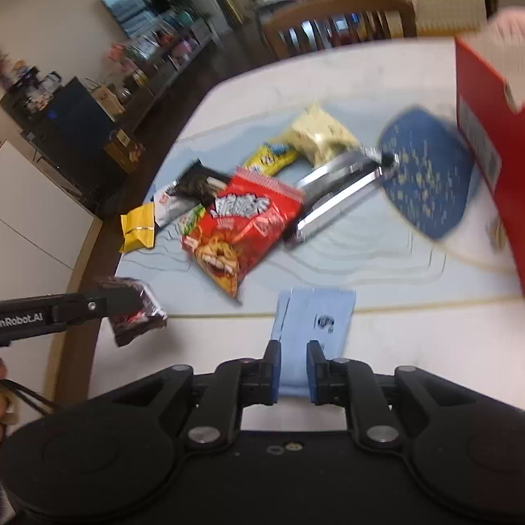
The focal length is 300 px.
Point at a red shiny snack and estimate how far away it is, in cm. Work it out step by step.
Pixel: (250, 215)
Edge pixels: (205, 271), (275, 179)
Apparent span = √((275 - 205)² + (271 - 179)²) = 116 px
Real span ≈ 10.3 cm
Depth = focal length · real span / apparent span = 300 · 10.3 / 116 = 26.6 cm
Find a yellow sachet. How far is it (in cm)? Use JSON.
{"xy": [137, 224], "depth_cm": 32.3}
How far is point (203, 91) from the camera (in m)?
2.256
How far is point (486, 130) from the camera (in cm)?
19.6
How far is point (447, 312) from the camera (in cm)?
19.7
